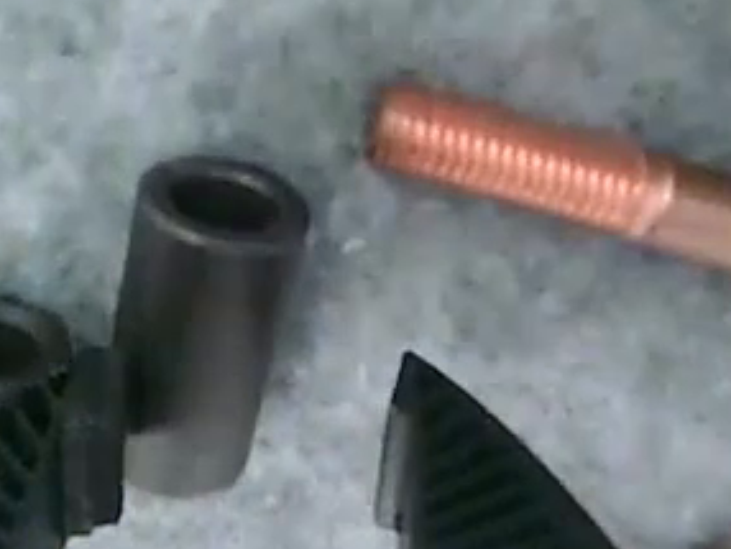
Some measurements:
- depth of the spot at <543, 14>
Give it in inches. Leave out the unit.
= 4.6
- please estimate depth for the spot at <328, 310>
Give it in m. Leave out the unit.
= 0.135
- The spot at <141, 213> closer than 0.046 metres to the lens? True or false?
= false
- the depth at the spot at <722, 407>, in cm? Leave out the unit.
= 14.8
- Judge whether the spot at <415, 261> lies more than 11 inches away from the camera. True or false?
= false
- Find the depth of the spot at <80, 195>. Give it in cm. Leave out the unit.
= 12.3
